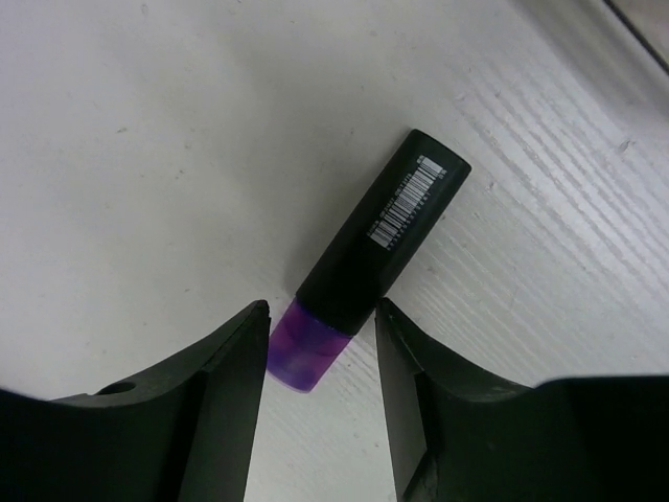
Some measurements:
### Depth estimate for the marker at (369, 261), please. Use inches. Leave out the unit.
5.5

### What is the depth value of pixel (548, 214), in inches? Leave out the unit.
5.5

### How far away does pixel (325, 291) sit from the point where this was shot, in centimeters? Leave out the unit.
14.5

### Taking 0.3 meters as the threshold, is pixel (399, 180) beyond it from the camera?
no

